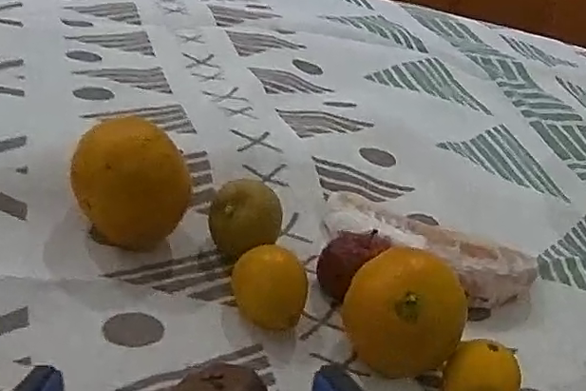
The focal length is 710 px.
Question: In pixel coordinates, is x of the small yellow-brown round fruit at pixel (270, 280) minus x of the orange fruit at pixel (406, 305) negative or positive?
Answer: negative

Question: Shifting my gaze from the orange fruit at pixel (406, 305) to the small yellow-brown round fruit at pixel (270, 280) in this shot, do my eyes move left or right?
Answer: left

